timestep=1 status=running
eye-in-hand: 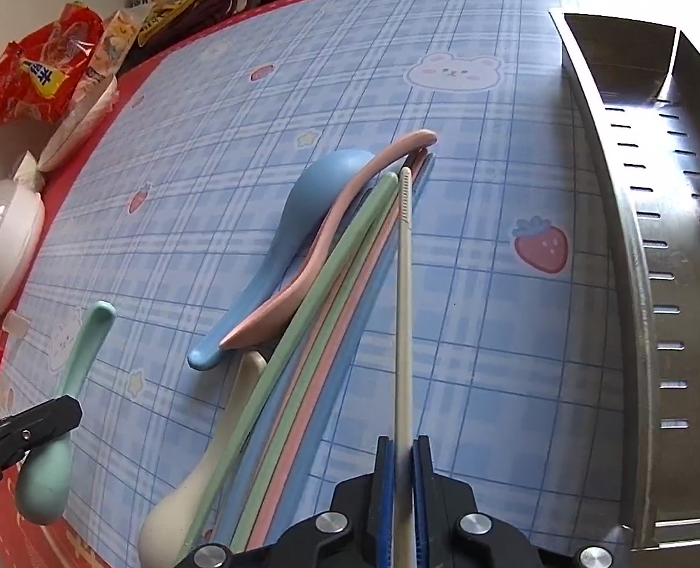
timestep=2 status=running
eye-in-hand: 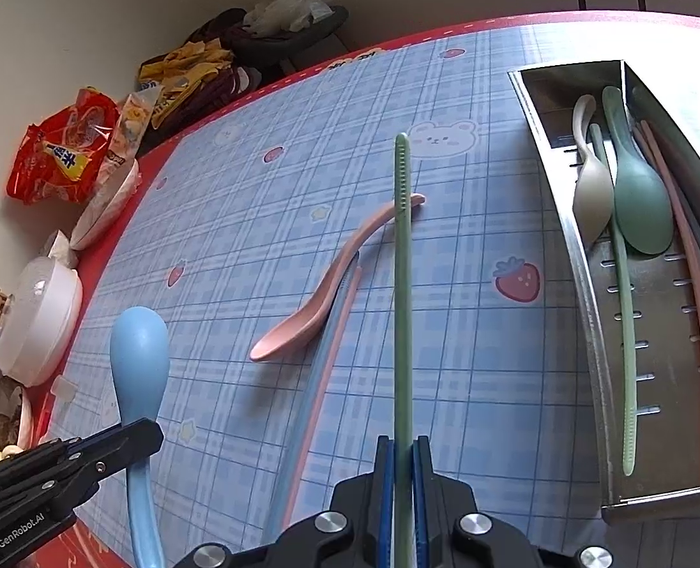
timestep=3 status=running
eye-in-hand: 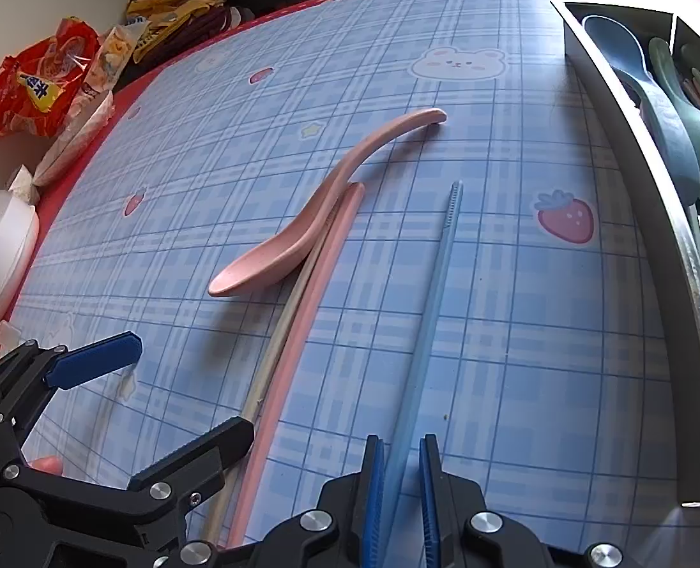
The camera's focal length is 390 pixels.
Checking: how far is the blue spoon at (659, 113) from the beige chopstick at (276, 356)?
19.2 centimetres

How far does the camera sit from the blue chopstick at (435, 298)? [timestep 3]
15.1 centimetres

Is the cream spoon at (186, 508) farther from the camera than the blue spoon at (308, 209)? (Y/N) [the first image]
N

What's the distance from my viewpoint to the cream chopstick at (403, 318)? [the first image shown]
13.7 centimetres

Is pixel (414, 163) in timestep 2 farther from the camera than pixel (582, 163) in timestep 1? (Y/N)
Y

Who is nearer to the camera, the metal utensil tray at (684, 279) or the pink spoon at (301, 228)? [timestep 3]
the metal utensil tray

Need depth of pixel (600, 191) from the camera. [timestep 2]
17.0 centimetres

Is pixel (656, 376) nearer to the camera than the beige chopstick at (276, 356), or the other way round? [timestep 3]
pixel (656, 376)

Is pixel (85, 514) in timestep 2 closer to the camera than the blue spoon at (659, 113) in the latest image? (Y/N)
N

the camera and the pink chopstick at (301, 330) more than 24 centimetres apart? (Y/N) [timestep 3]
N

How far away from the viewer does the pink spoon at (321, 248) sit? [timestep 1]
17.5 centimetres

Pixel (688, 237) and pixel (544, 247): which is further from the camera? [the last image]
pixel (544, 247)

